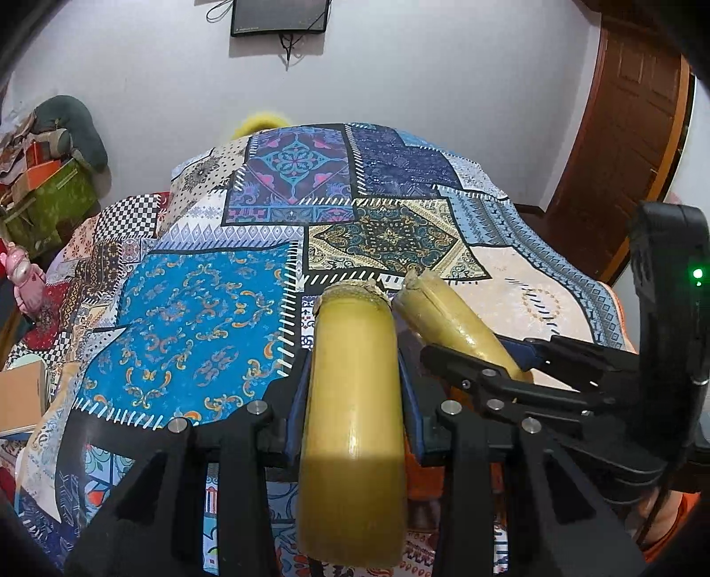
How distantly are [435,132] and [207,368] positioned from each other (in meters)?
1.547

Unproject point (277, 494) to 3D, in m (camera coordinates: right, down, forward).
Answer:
(-0.051, 0.135, 0.133)

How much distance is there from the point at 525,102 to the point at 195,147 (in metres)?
1.930

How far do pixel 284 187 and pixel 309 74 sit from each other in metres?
0.958

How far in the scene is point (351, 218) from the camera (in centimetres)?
40.1

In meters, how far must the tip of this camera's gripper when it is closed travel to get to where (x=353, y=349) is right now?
0.036

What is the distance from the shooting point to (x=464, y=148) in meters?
1.406

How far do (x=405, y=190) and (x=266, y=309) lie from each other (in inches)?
12.49

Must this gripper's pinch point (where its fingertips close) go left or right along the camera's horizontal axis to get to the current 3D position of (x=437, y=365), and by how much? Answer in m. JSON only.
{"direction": "right", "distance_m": 0.045}

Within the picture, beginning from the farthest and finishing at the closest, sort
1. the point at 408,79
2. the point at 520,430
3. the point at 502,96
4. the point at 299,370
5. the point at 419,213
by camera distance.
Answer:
the point at 502,96 → the point at 408,79 → the point at 419,213 → the point at 299,370 → the point at 520,430

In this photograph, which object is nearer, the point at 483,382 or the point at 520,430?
the point at 520,430

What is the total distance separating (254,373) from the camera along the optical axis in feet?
0.631

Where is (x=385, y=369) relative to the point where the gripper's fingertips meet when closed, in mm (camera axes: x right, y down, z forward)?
(11, -5, -35)

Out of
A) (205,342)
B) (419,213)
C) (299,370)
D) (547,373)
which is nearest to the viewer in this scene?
(299,370)

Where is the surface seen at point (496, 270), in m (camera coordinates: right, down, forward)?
(0.200, -0.024, 0.352)

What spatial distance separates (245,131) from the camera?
1.054 m

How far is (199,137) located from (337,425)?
54.72 inches

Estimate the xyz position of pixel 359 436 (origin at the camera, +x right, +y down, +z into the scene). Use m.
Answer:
(0.001, 0.045, 0.074)

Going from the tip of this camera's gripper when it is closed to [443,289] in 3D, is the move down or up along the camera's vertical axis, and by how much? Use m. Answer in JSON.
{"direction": "up", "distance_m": 0.033}

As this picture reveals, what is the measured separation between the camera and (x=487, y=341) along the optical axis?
0.144m

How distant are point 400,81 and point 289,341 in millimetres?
1362

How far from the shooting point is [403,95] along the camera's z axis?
1108mm

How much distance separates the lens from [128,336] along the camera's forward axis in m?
0.196

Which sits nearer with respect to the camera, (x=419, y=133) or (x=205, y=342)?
(x=205, y=342)

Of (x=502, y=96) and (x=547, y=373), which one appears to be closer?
(x=547, y=373)

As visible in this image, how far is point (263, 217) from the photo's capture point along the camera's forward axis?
37.7cm

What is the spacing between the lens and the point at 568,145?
1397 millimetres
